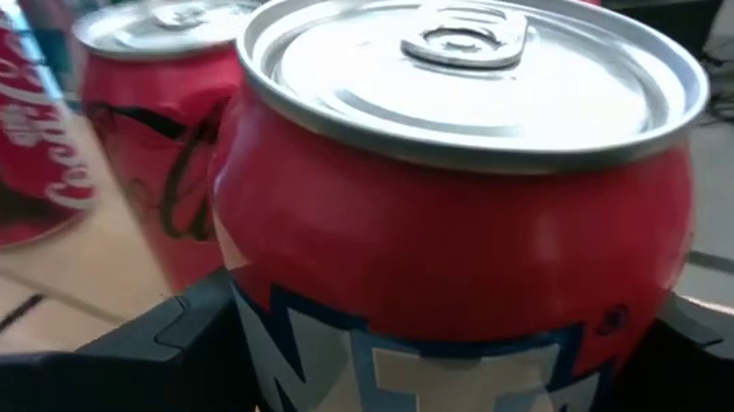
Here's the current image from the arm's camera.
1. Who's farther from the camera here, the spot at column 251, row 372 or the spot at column 719, row 136?
A: the spot at column 719, row 136 B: the spot at column 251, row 372
A
2. The spot at column 189, row 348 is how far from the camera?
A: 0.063 m B: 0.118 m
A
3. Would the spot at column 704, row 164 be farther from the viewpoint than the spot at column 697, row 262?
A: No B: Yes
B
4. Between the spot at column 189, row 348 and the spot at column 697, row 262, how far is it?
A: 0.870 m B: 1.830 m
B
5. Let me know the depth of the spot at column 263, row 230.
A: 0.057 m B: 0.226 m C: 0.114 m
A
6. Along the viewing direction, how far away is the spot at column 103, row 349?
A: 0.060 m B: 0.033 m
A
7. Estimate the true distance between the spot at column 719, row 136 and the spot at column 704, row 164.
A: 0.443 m B: 0.662 m C: 0.296 m D: 0.989 m
C
